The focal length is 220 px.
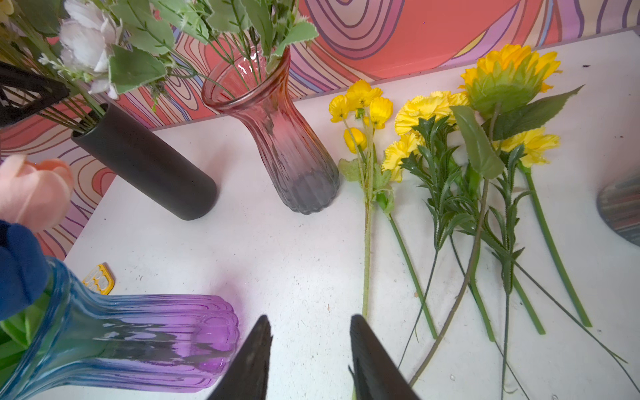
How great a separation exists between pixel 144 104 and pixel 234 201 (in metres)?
0.511

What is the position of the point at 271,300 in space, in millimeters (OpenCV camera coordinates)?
(-55, 139, 331)

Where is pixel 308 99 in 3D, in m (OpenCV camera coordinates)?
(-0.002, -0.219, 0.527)

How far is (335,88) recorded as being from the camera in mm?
536

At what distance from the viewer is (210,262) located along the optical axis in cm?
39.9

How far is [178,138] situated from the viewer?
650mm

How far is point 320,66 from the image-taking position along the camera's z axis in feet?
1.652

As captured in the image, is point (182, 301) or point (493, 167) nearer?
point (493, 167)

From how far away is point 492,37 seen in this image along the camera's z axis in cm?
40.1

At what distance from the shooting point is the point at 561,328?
217 mm

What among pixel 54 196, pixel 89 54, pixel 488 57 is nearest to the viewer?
pixel 54 196

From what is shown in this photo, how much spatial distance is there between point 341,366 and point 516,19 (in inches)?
22.49

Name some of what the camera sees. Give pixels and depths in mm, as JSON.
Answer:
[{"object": "sunflower", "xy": [508, 76], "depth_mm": 247}]

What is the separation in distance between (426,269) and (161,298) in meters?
0.317

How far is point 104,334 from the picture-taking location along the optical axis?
18.6 centimetres

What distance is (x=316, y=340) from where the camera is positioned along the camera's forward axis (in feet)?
0.938

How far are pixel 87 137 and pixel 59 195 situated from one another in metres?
0.237

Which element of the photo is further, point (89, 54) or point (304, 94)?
point (304, 94)
